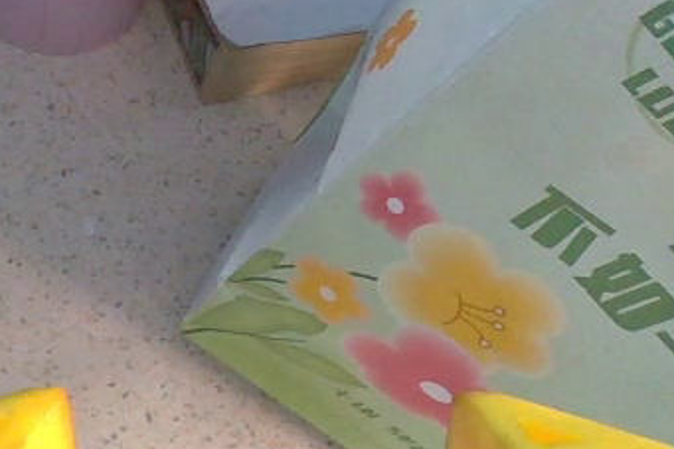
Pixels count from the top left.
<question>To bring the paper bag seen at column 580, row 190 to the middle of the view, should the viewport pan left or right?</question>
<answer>right</answer>
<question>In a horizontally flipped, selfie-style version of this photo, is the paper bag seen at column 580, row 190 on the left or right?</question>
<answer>left</answer>
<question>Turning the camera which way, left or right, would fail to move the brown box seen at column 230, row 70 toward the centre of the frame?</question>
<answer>right</answer>
